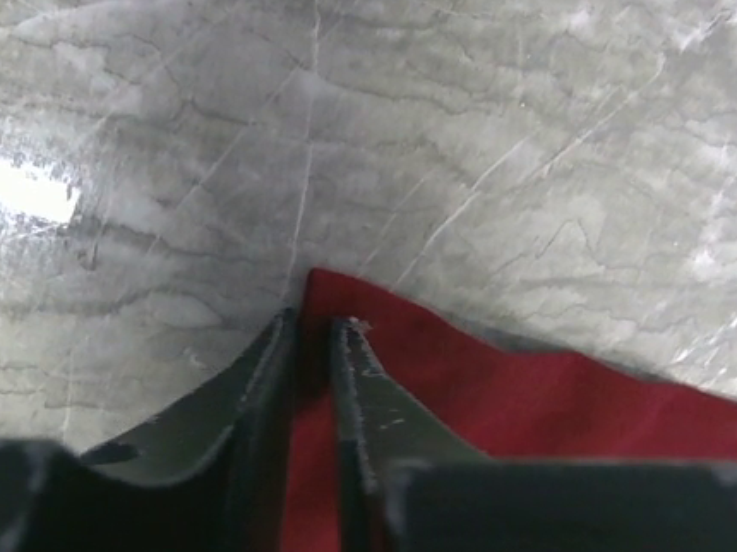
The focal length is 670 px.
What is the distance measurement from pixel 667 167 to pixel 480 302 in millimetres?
54

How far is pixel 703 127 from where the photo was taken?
0.157 m

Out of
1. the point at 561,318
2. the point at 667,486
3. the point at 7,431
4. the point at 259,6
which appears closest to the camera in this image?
the point at 667,486

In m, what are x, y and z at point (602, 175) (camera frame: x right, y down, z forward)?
(0.054, -0.023, 0.156)

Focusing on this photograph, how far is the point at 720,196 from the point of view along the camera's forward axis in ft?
0.550

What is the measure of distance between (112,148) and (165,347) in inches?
1.80

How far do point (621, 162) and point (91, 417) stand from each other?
0.440 feet

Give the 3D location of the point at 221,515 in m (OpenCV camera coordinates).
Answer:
(-0.018, 0.030, 0.084)

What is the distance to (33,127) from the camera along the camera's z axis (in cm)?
12.0

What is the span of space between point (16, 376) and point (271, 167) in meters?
0.071

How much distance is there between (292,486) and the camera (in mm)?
175

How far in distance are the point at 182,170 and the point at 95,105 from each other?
20mm

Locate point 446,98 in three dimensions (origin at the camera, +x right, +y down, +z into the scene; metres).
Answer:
(0.016, -0.037, 0.138)

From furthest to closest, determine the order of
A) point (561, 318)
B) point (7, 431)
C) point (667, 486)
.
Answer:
point (561, 318) → point (7, 431) → point (667, 486)

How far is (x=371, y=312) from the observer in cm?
15.6

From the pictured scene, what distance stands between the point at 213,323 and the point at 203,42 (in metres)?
0.060

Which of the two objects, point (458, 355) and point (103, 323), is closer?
point (103, 323)

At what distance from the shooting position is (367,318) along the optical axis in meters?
0.156

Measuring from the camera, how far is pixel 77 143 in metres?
0.123

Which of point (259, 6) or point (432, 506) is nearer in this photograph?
point (432, 506)

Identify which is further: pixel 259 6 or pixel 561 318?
pixel 561 318

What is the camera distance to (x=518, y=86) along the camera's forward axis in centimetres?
14.1

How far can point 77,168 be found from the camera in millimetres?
125
